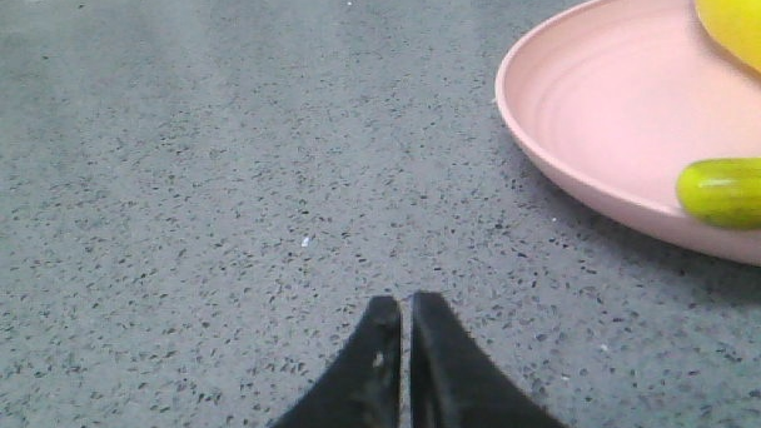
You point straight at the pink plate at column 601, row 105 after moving 9 centimeters right and 1 centimeter up.
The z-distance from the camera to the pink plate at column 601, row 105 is 27 centimeters.
